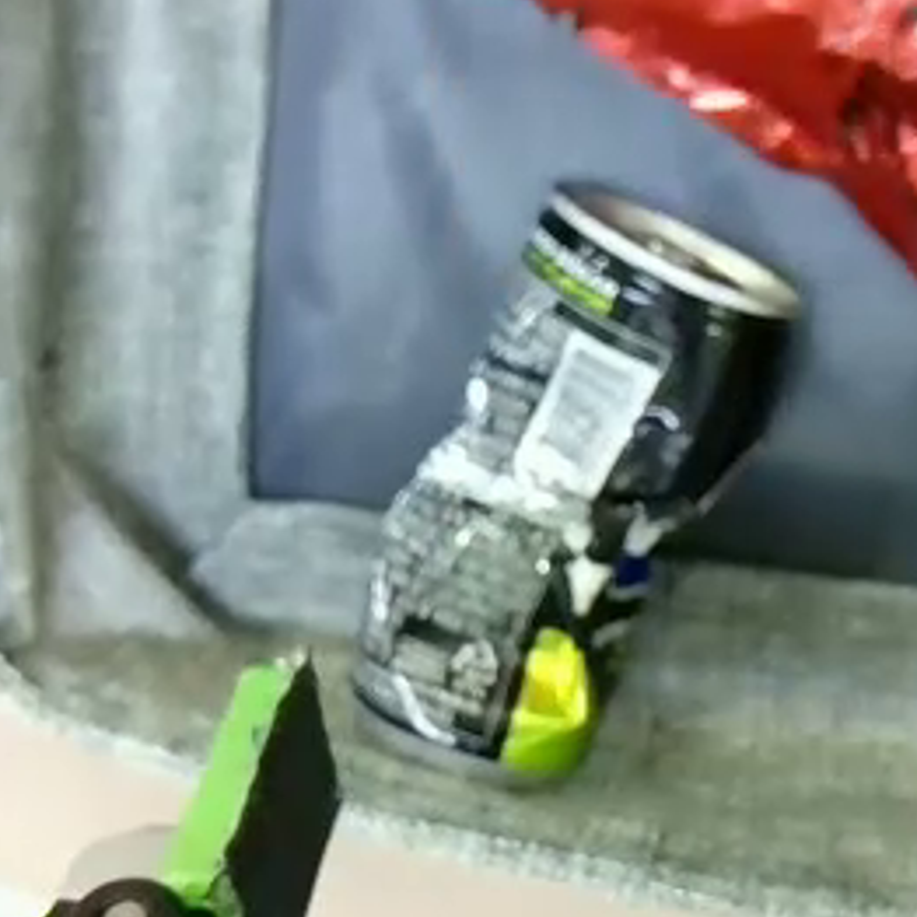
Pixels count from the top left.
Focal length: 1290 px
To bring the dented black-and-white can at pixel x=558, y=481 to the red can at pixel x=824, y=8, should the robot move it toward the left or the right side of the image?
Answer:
right
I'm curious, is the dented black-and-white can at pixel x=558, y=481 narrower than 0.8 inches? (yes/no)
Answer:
no
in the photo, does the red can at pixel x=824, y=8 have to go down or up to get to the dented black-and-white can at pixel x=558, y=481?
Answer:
down
